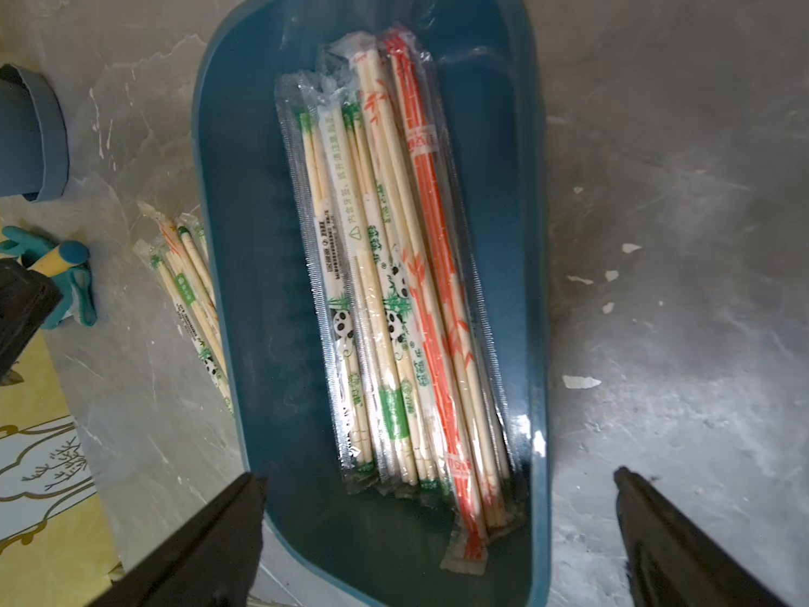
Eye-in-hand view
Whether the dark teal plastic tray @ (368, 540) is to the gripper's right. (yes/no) No
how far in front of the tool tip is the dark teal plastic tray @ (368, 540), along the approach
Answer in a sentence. Moving straight along its axis, the tool tip reaches the level of the dark teal plastic tray @ (368, 540) after 0.052 m.
